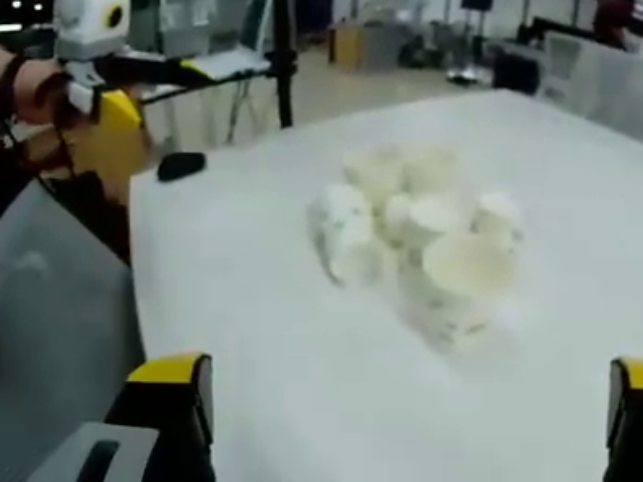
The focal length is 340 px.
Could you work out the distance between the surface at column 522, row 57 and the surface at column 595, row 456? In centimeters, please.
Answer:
The distance is about 460.7 centimeters.
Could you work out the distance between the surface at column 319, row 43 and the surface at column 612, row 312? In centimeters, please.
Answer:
The distance is about 588.0 centimeters.
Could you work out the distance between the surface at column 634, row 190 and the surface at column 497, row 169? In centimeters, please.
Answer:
The distance is about 29.4 centimeters.
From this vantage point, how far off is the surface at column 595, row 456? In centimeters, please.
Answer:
That's 16.3 centimeters.
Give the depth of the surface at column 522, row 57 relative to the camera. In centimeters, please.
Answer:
Approximately 333.7 centimeters.
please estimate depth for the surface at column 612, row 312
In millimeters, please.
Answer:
Close to 266 millimeters.
